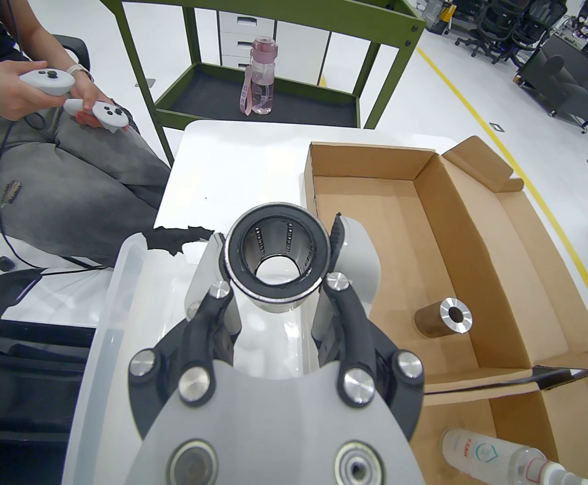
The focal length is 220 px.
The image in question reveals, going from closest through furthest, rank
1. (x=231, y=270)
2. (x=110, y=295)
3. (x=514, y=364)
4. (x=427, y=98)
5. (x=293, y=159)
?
(x=231, y=270), (x=110, y=295), (x=514, y=364), (x=293, y=159), (x=427, y=98)

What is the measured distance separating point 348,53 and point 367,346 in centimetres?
288.5

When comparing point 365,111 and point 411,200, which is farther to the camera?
point 365,111

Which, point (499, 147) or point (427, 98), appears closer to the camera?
point (499, 147)

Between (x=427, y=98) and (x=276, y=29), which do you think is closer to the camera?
(x=276, y=29)

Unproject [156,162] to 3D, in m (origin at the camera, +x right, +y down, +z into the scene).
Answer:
(-0.337, -0.181, 0.559)

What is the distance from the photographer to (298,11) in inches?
15.71

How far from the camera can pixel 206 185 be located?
1.202 feet

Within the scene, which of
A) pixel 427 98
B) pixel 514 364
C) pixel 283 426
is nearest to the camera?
pixel 283 426

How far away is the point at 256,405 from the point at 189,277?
0.862ft

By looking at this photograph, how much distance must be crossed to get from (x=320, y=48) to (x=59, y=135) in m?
1.678

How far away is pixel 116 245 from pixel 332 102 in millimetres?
865

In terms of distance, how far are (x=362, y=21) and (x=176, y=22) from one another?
2.829 meters

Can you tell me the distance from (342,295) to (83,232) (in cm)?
58.7

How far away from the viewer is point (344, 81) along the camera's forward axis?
1.843 meters

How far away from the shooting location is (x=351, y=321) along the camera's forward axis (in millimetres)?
74

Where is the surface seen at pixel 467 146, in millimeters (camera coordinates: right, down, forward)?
(292, -140, 335)

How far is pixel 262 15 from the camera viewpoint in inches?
16.39

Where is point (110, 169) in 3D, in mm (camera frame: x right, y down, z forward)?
(-406, -145, 489)

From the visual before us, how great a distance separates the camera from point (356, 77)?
1.892m

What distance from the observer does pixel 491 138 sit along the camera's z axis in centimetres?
161.9

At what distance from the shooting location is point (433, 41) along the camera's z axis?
2.708m

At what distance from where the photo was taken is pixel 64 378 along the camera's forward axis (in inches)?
17.89
